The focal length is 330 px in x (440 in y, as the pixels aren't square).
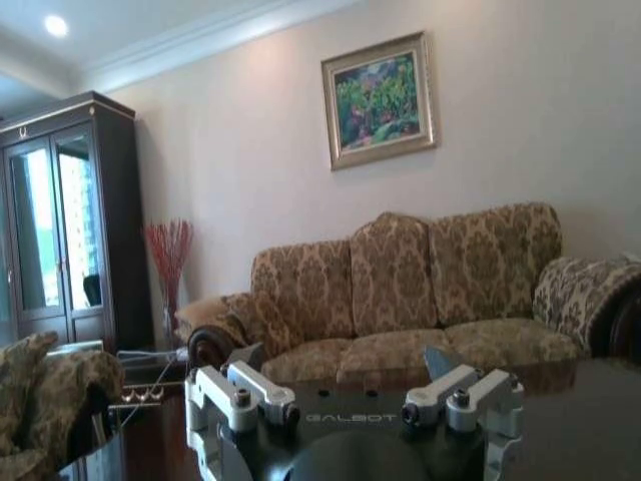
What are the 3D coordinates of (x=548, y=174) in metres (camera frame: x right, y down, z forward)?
(1.527, -0.360, 2.191)

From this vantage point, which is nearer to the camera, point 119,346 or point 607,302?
point 607,302

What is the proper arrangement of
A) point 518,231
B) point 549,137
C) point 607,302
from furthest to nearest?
1. point 549,137
2. point 518,231
3. point 607,302

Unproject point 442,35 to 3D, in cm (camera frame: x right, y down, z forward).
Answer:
(86.2, -114.4, 235.2)

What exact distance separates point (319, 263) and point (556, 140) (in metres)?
1.716

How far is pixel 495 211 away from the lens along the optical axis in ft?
6.668

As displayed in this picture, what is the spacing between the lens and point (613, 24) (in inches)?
82.27

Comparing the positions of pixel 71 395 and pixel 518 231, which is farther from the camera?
pixel 518 231

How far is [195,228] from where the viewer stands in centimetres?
283.9

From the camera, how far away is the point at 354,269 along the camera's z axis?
2.218m

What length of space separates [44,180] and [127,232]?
2.511ft

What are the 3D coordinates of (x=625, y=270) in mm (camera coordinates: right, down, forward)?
(1229, 75, 1313)

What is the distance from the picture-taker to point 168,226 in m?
2.905

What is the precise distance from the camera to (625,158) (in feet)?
6.829

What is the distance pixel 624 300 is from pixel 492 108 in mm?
1314

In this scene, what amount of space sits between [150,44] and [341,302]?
2.429 meters

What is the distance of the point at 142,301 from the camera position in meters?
2.857

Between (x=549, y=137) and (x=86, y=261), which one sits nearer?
(x=549, y=137)

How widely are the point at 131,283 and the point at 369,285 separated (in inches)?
79.71

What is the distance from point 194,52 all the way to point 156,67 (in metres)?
0.402

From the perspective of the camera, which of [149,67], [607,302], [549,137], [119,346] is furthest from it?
[149,67]

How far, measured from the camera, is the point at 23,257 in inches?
110.40

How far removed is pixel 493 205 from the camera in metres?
2.274
